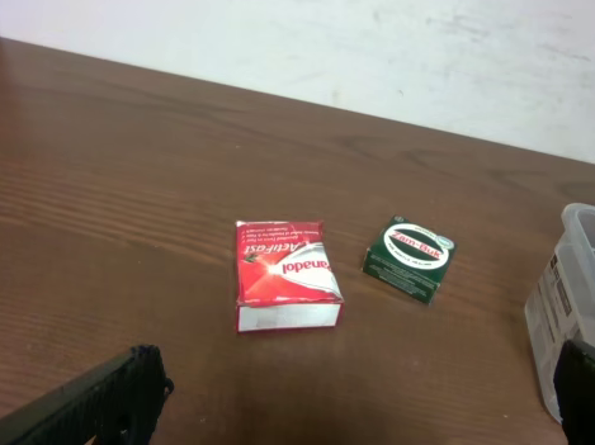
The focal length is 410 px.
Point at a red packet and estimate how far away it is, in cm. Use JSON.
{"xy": [289, 297], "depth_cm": 26.7}
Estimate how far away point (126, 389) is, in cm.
8.0
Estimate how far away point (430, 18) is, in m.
0.517
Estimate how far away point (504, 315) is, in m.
0.336
